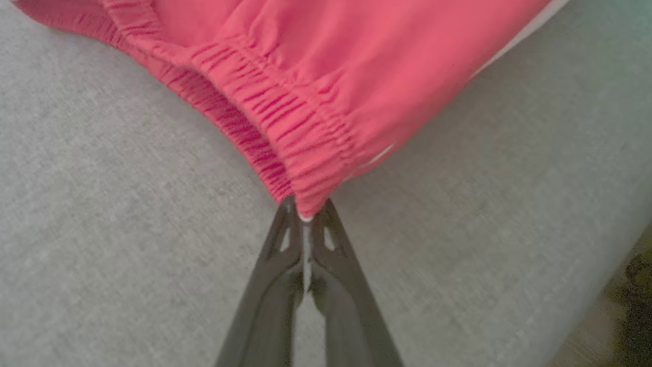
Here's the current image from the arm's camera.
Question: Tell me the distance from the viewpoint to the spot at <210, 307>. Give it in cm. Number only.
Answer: 12.3

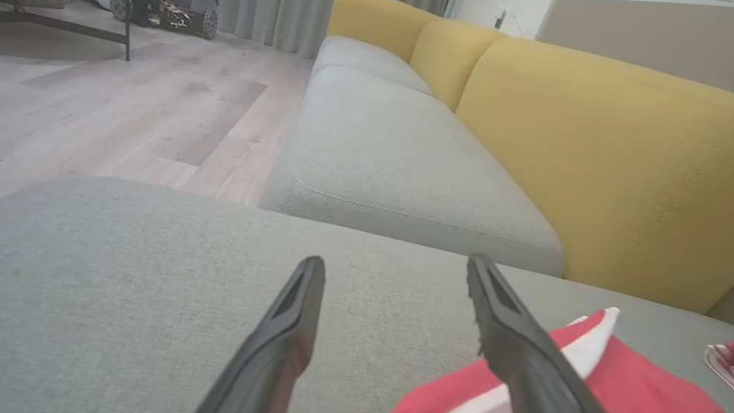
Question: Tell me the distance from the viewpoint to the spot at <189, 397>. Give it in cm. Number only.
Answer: 20.5

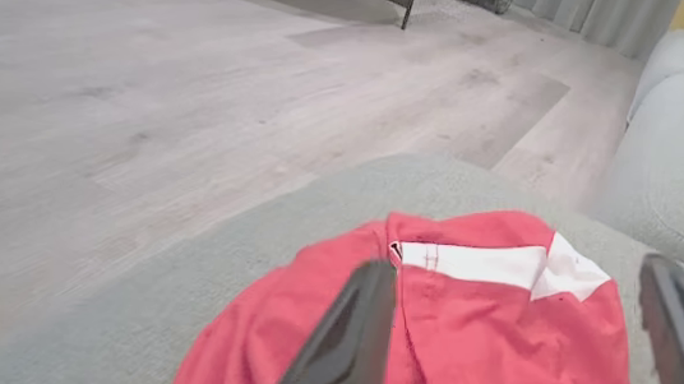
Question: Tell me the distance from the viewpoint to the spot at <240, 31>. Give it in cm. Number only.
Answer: 181.5

